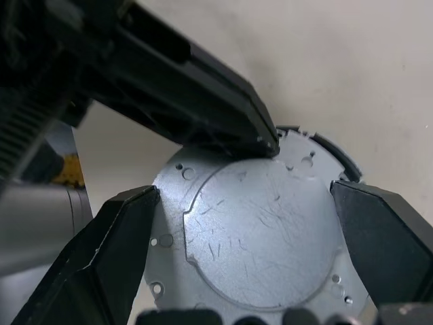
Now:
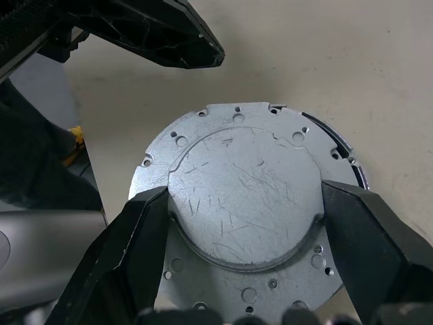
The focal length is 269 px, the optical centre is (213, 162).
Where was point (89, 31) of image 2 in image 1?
moved
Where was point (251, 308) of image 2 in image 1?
out of view
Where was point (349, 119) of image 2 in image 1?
hidden
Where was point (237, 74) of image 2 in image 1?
hidden
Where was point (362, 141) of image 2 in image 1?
hidden
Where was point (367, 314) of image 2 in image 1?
on the gripper
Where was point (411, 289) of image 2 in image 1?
on the gripper
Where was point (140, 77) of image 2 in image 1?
hidden
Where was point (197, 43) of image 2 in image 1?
moved
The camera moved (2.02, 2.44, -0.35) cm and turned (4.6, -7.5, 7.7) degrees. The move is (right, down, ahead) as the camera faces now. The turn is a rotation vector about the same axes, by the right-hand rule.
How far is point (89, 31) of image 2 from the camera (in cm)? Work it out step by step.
Same point in image 1: it moved, so can't triangulate
Estimated depth: about 11.1 cm
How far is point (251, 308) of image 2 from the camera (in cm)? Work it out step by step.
Same point in image 1: out of view, so can't triangulate
Estimated depth: about 8.7 cm
